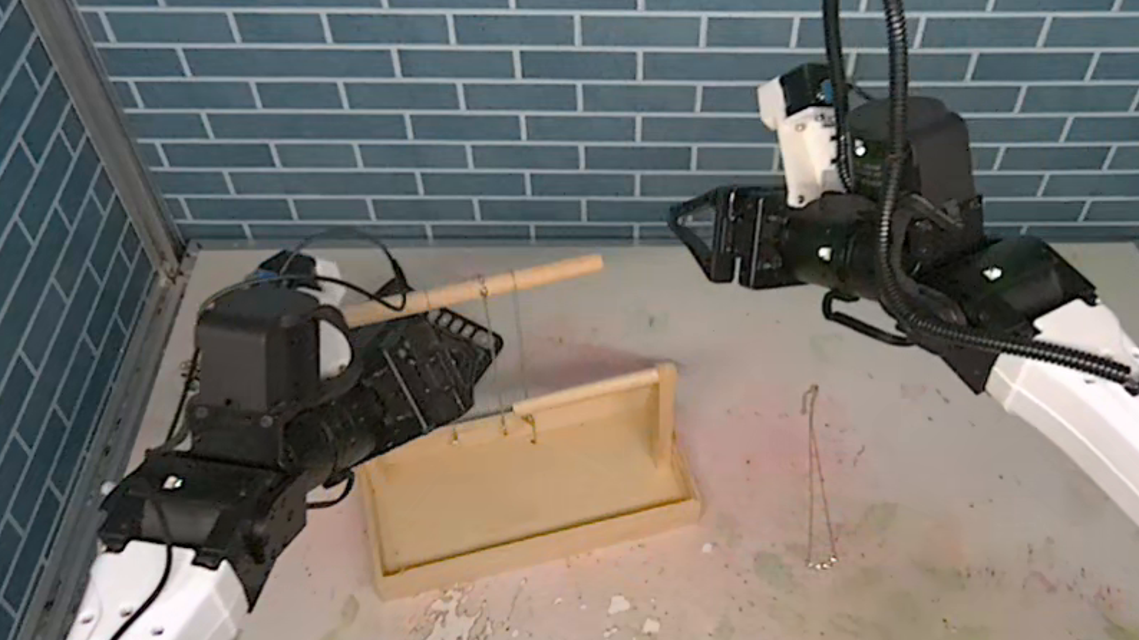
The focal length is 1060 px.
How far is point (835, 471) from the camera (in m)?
1.04
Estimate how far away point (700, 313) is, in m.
1.18
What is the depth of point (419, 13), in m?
1.03
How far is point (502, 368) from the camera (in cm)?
111.5
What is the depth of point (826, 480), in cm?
104.0
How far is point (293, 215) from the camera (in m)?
1.25
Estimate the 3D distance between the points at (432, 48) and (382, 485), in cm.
43.9
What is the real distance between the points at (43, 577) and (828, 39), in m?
0.88
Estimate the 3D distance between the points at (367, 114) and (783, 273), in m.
0.60
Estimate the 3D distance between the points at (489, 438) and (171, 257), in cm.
49.4
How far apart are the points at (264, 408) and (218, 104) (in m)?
0.66
